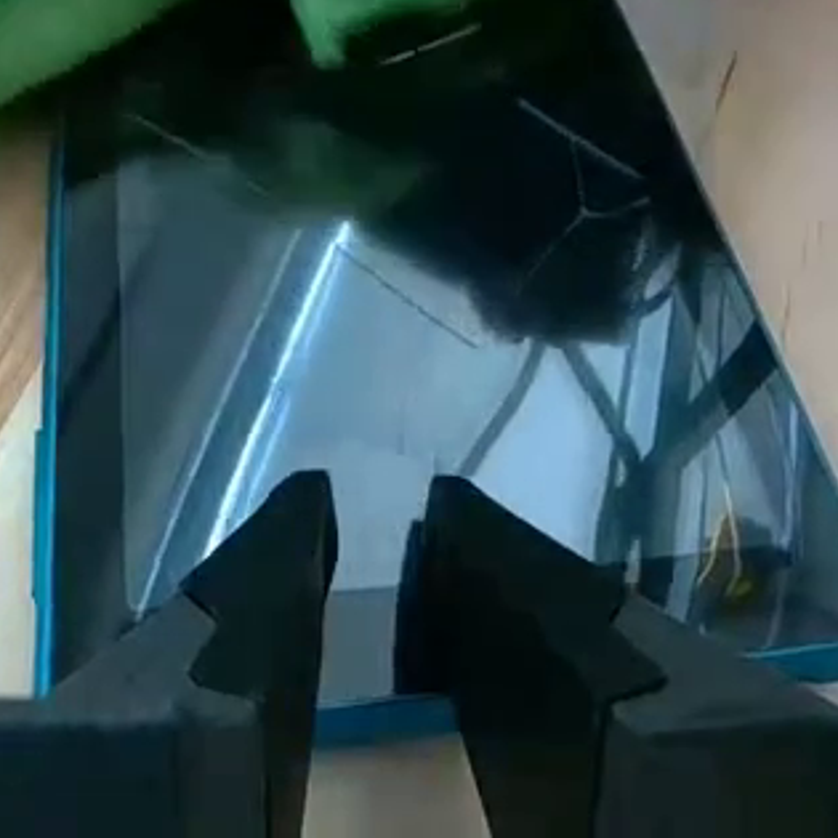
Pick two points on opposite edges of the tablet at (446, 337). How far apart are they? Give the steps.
Physical size: about 10.3 cm
Edge pixels: (47, 379), (753, 306)
Size in pixels = sqrt((753 - 47)^2 + (379 - 306)^2) = 710 px
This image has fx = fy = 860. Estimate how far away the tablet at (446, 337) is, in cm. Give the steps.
Depth = focal length * physical size / size in pixels = 860 * 10.3 / 710 = 12.5 cm
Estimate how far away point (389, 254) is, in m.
0.126
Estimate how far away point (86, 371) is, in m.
0.117
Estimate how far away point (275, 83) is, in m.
0.144
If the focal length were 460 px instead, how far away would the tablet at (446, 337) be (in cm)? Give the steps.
Depth = focal length * physical size / size in pixels = 460 * 10.3 / 710 = 6.7 cm
